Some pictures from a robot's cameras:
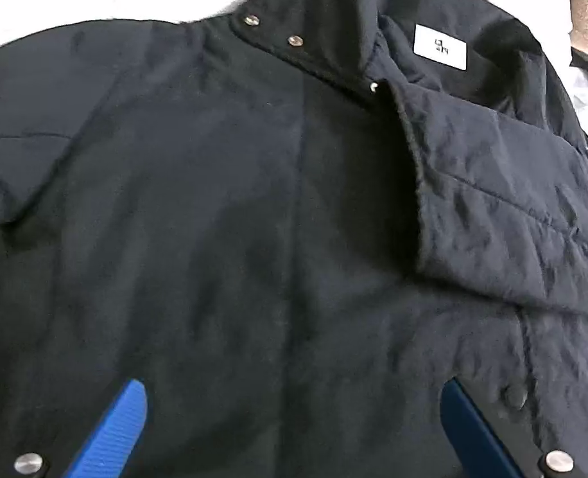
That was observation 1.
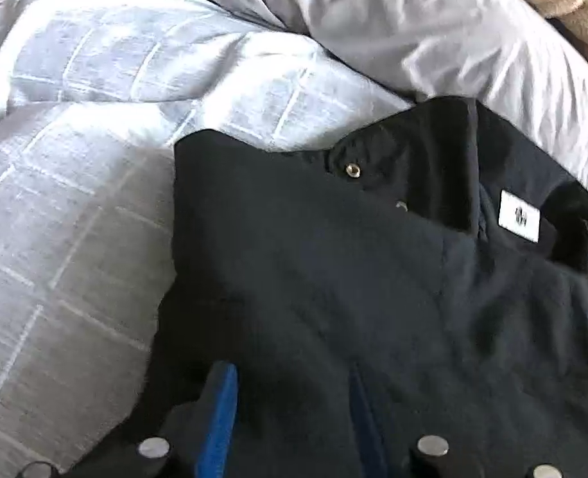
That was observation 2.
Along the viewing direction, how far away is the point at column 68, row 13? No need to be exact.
12 in

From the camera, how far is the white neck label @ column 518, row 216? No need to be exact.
14 in

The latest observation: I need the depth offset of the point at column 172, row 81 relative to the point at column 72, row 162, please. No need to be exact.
4 in

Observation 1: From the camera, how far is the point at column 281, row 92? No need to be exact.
11 in

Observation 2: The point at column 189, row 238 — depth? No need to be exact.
7 in

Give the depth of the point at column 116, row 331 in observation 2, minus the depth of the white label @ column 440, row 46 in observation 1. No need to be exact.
-8 in

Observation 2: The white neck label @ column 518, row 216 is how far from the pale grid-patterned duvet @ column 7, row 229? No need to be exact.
16 in

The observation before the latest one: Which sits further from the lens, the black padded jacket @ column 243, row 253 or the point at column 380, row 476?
the black padded jacket @ column 243, row 253

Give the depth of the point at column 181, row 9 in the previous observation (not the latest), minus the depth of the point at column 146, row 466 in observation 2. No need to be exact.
10 in

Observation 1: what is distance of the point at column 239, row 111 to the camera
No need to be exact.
10 in

